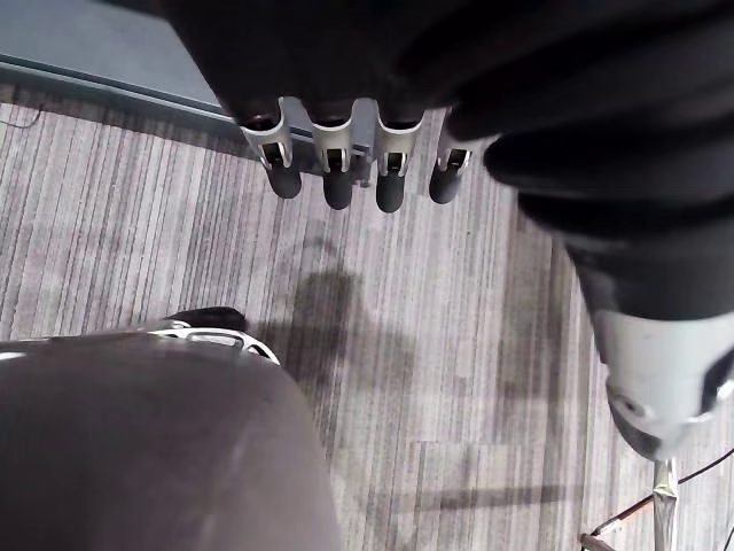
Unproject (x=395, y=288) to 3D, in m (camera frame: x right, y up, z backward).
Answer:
(0.032, -0.005, -0.622)

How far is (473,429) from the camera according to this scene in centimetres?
64.7

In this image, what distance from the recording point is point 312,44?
66 millimetres

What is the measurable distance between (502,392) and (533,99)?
684 mm

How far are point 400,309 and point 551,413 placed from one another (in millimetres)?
375

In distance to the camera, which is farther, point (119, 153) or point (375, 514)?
point (375, 514)

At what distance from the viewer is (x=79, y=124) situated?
0.511m

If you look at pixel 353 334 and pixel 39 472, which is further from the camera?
pixel 353 334

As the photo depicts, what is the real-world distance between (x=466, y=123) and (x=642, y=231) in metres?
0.039

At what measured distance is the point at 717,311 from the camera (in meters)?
0.073

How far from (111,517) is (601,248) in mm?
168

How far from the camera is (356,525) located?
22.96 inches

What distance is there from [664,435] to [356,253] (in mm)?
528

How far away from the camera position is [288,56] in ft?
0.229

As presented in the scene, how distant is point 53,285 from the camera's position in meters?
0.495

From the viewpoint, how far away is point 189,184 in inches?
21.47

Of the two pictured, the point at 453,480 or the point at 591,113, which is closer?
the point at 591,113

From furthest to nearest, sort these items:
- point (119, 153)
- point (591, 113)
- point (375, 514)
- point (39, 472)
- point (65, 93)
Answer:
point (375, 514) → point (119, 153) → point (65, 93) → point (39, 472) → point (591, 113)

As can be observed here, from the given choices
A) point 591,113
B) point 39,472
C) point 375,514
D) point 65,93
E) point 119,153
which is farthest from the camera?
point 375,514

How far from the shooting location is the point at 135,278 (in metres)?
0.522

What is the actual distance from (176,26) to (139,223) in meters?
0.563

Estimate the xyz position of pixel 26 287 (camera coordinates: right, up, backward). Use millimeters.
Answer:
(-492, -3, -486)

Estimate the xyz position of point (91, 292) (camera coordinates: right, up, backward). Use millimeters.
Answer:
(-417, -9, -507)
